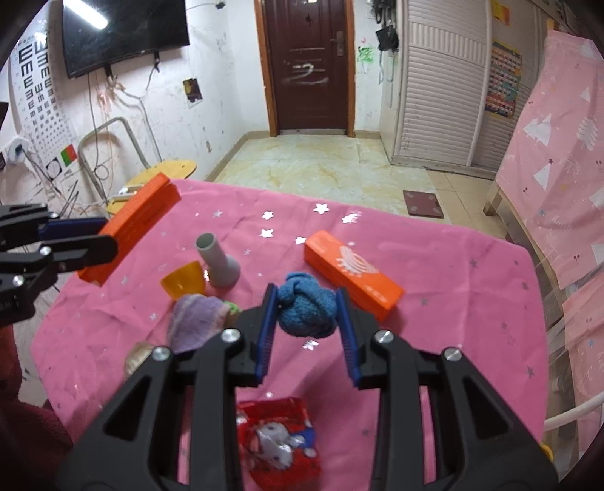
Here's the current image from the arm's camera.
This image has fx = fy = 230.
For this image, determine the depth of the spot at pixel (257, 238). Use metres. The distance between the lens and the spot at pixel (257, 238) is 0.236 metres.
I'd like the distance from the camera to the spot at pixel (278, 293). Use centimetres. Seen from the camera, the spot at pixel (278, 293) lies at a depth of 11.2 centimetres.
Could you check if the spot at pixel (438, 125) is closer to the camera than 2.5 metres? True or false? True.
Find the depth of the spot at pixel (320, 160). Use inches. The distance from the camera to the spot at pixel (320, 160) is 75.5 inches.
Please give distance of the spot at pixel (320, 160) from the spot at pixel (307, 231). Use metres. A straight line from the spot at pixel (320, 160) to the spot at pixel (307, 231) would be 1.807 metres long.
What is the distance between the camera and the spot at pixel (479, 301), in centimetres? The depth of the spot at pixel (479, 301) is 16.5 centimetres.
